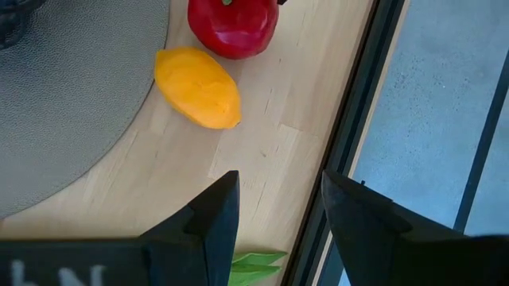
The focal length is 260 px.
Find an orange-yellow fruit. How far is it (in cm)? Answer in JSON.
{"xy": [195, 83], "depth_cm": 18.7}
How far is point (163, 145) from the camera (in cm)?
22.4
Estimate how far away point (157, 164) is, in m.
0.225
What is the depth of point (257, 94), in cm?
23.6
